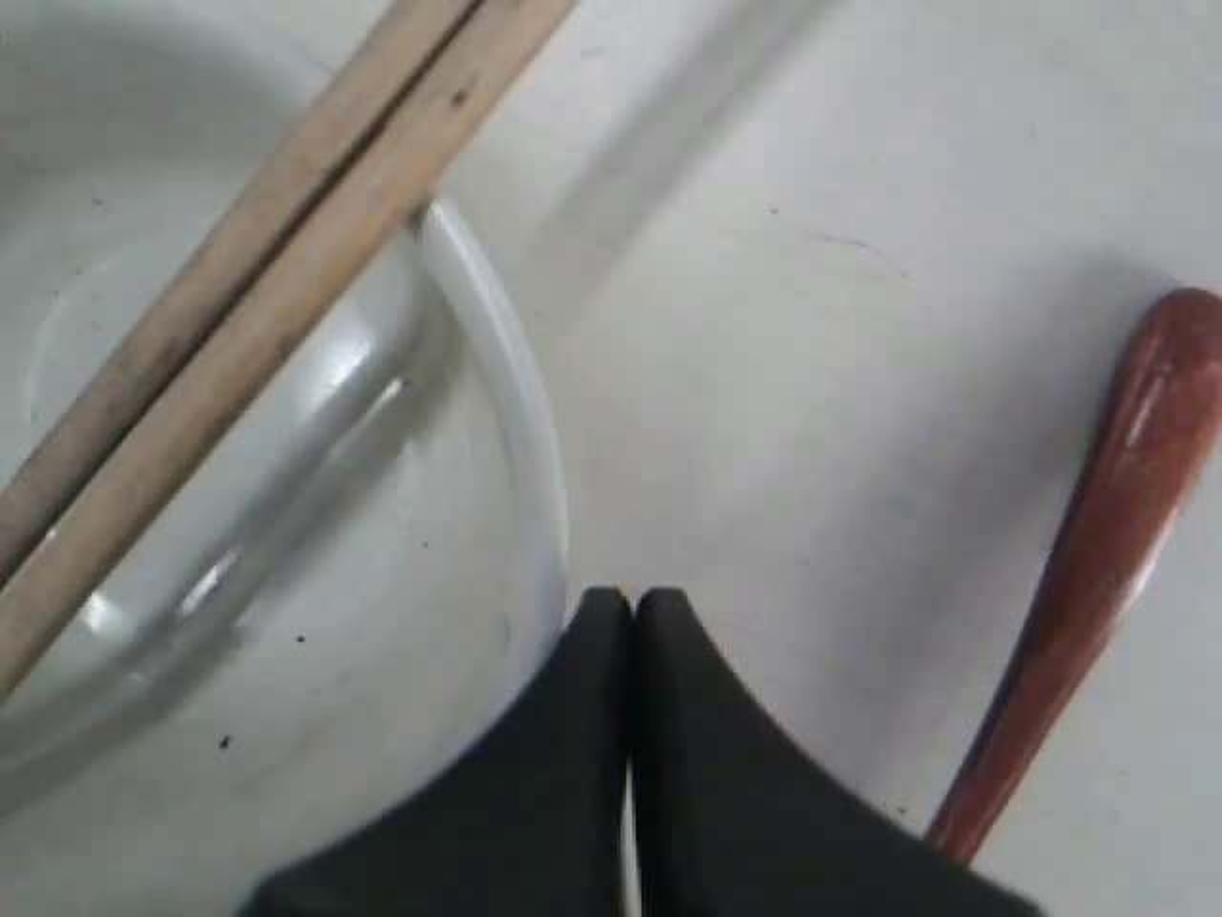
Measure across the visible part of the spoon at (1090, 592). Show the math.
Real size: about 8.8 cm
Edge pixels: (1003, 811), (1211, 293)
Apparent size = sqrt((1211 - 1003)^2 + (811 - 293)^2) = 558 px
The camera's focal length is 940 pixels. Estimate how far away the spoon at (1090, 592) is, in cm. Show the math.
Distance = focal length * real size / apparent size = 940 * 8.8 / 558 = 14.8 cm
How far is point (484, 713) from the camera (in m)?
0.146
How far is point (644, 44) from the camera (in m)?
0.145
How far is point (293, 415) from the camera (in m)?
0.157
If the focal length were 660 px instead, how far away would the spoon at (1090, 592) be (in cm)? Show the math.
Distance = focal length * real size / apparent size = 660 * 8.8 / 558 = 10.4 cm
